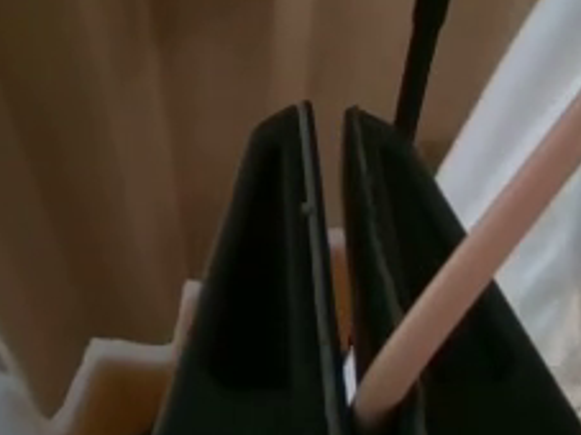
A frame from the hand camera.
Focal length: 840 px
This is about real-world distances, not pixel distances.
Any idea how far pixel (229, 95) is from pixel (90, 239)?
25.6 cm

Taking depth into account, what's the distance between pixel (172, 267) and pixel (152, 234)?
12.3 cm

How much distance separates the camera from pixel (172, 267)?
120.9 cm

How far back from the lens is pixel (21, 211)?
96.5 cm

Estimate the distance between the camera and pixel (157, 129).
101.7 cm

